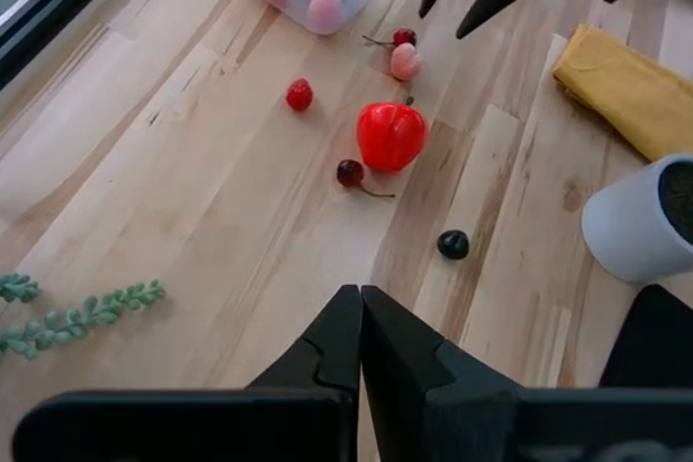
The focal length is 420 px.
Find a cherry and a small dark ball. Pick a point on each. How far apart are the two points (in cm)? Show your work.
Cherry: at (349, 167), depth: about 33.6 cm
Small dark ball: at (452, 241), depth: about 33.4 cm
Gap in the image plane: about 10.2 cm
Depth gap = 33.6 - 33.4 = 0.2 cm
Straight-line distance = sqrt(gap in the image plane^2 + depth gap^2) = sqrt(10.2^2 + 0.2^2) = 10.2 cm
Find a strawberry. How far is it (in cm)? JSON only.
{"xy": [298, 95], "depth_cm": 35.1}
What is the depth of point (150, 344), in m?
0.28
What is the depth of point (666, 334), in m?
0.35
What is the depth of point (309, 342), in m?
0.07
